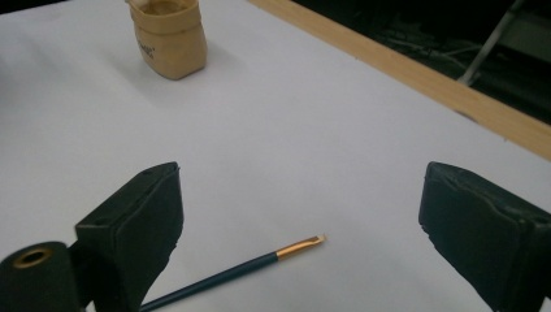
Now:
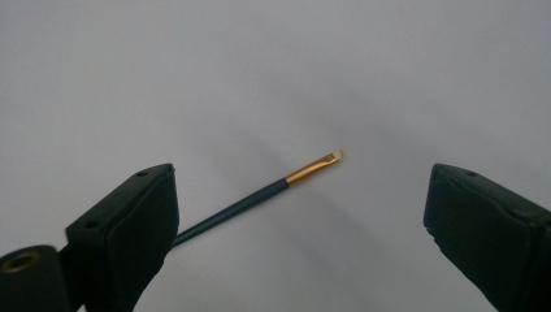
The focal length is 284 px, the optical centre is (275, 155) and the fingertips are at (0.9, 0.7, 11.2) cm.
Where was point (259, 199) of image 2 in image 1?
[250, 267]
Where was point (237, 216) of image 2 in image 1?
[226, 283]
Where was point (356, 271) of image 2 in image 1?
out of view
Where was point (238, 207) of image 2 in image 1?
[230, 273]
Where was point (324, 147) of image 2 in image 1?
[310, 231]
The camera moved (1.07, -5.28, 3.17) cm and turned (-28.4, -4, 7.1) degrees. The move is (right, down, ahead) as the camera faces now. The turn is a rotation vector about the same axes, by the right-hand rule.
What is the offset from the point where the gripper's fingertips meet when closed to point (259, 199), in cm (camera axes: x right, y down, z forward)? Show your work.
Same point in image 1: (250, 267)
Lens distortion: small
Corrected for the turn = (250, 267) rotated by (28.4, 4, -7.1) degrees = (276, 122)
Disparity in y = 122 − 199 = -77 px
Pixels from centre = 122 − 155 = -33 px
Depth = (focal length × move down − pixels from centre × move ahead) / disparity = (284 × (-5.28) − (-33) × 3.17) / (-77) = (-1499.52 − (-104.61)) / (-77) = -1394.91 / (-77) = 18.1 cm
Right of the camera = (x − centre x) × depth / focal length = (259 − 275) × 18.1 / 284 = -1.0 cm
Down from the camera = (y − centre y) × depth / focal length = (199 − 155) × 18.1 / 284 = 2.8 cm
From the fingertips = (right, down, depth) − fingertips = (-1.0, 2.8, 18.1) − (0.9, 0.7, 11.2) = (-1.9, 2.1, 6.9) cm
If I closed now, would that point be between the fingertips? no
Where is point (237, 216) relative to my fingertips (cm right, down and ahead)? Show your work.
Same point in image 1: (226, 283)
Lens distortion: small
Corrected for the turn = (226, 283) rotated by (28.4, 4, -7.1) degrees = (256, 138)
Disparity in y = 138 − 216 = -78 px
Pixels from centre = 138 − 155 = -17 px
Depth = (focal length × move down − pixels from centre × move ahead) / disparity = (284 × (-5.28) − (-17) × 3.17) / (-78) = (-1499.52 − (-53.89)) / (-78) = -1445.63 / (-78) = 18.5 cm
Right of the camera = (x − centre x) × depth / focal length = (237 − 275) × 18.5 / 284 = -2.5 cm
Down from the camera = (y − centre y) × depth / focal length = (216 − 155) × 18.5 / 284 = 4.0 cm
From the fingertips = (right, down, depth) − fingertips = (-2.5, 4.0, 18.5) − (0.9, 0.7, 11.2) = (-3.4, 3.3, 7.3) cm
If I closed now, would that point be between the fingertips? no
